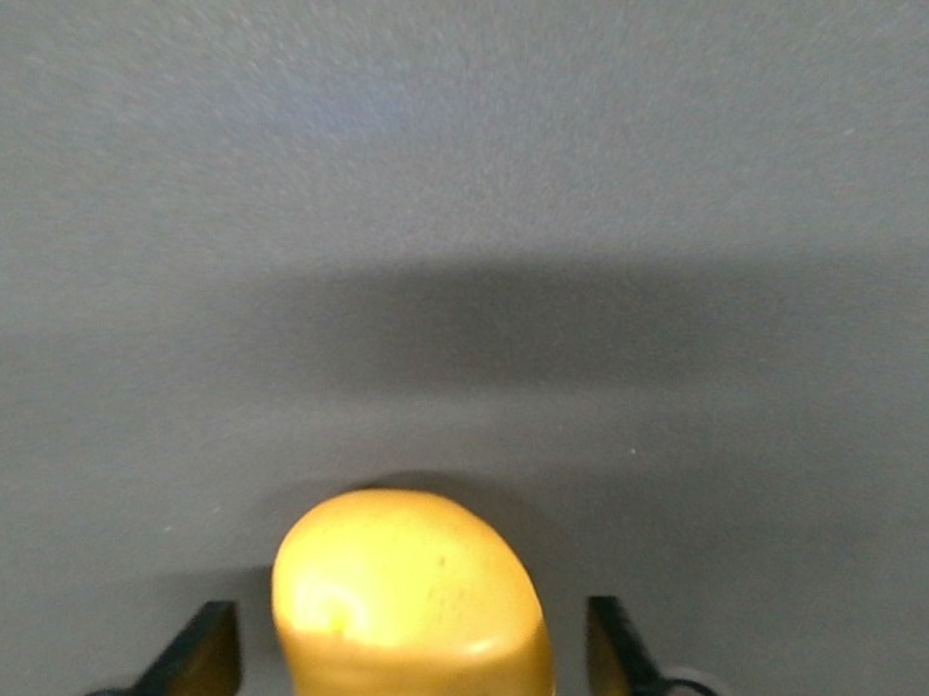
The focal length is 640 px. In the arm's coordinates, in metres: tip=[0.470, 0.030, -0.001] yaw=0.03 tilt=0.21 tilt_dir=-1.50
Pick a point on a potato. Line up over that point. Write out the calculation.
Potato: pixel (414, 635)
Going straight down, the gripper lands at: (415, 644)
Offset right in the picture ≈ 0.003 m
Offset up in the picture ≈ 0.030 m
Picture right, in the arm's axes = (cos(yaw), sin(yaw)) = (cos(0.03), sin(0.03)) = (1.000, 0.030)
Picture up, in the arm's axes = (-sin(yaw), cos(yaw)) = (-0.030, 1.000)
Move = offset right × picture right + offset up × picture up = 0.003 × (1.000, 0.030) + 0.030 × (-0.030, 1.000) = (0.002, 0.030) m
New position = tip + move = (0.470, 0.030) + (0.002, 0.030) = (0.472, 0.060) m
Distance to move = √(0.002² + 0.030²) = 0.030 m
Already lined up (within 0.02 m)? 0.030 ≥ 0.02, so no
